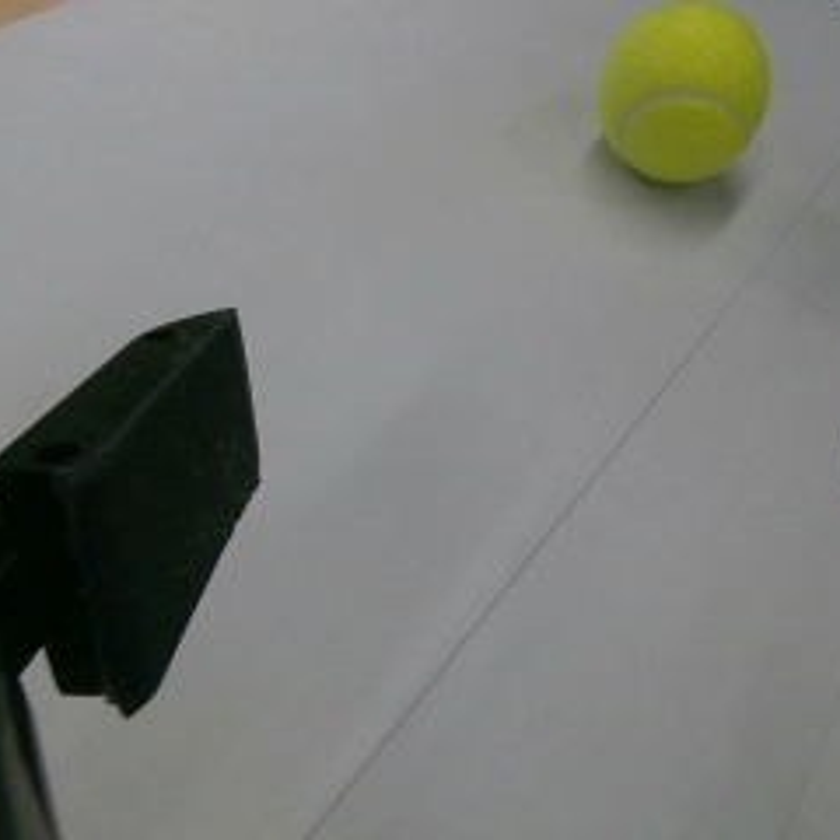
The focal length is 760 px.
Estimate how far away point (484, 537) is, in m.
0.219
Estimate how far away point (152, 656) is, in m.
0.077
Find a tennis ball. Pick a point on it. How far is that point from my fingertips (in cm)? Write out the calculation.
Where the fingertips would meet: pixel (540, 387), depth: about 10.8 cm
Tennis ball: pixel (684, 82), depth: about 27.4 cm
Ahead = object depth - fingertip depth = 27.4 - 10.8 = 16.6 cm
Right of the fingertips: about 5.9 cm
Down from the fingertips: about -11.8 cm
Total distance = sqrt(ahead^2 + right^2 + down^2) = sqrt(16.6^2 + 5.9^2 + (-11.8)^2) = 21.2 cm
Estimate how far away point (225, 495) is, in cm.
9.4
